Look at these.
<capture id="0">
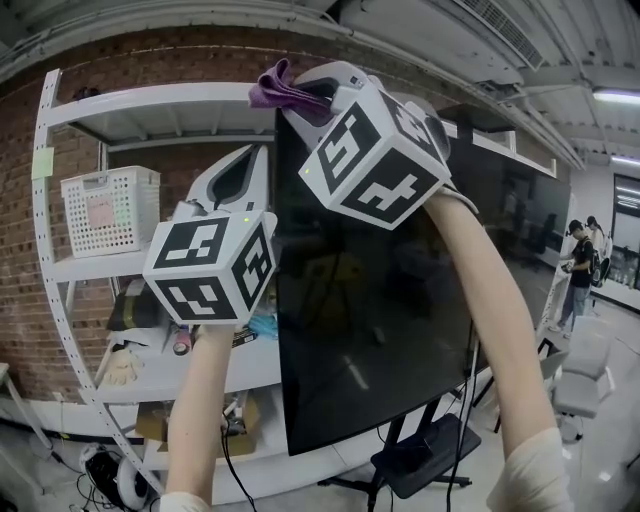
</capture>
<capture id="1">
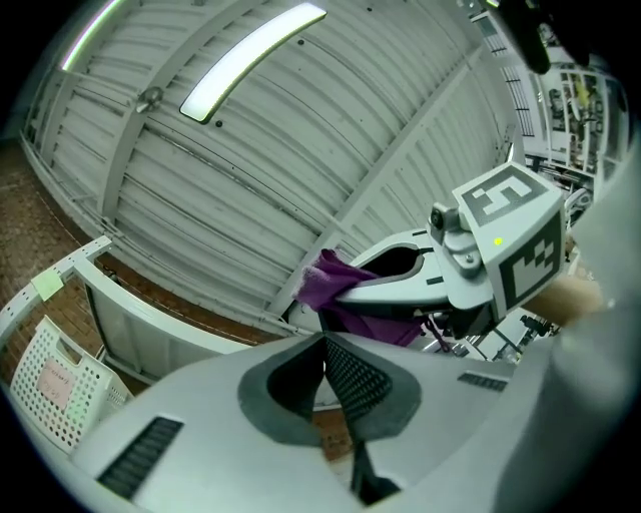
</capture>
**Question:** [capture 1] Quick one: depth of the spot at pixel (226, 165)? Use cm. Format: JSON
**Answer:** {"estimate_cm": 95.8}

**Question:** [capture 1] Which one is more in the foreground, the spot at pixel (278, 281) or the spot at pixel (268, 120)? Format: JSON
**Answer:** {"estimate": "spot at pixel (268, 120)"}

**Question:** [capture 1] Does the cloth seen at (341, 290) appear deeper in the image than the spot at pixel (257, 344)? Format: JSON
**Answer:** {"estimate": false}

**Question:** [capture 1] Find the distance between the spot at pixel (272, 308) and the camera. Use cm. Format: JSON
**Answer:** {"estimate_cm": 147.8}

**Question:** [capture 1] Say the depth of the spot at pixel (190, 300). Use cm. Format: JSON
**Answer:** {"estimate_cm": 98.1}

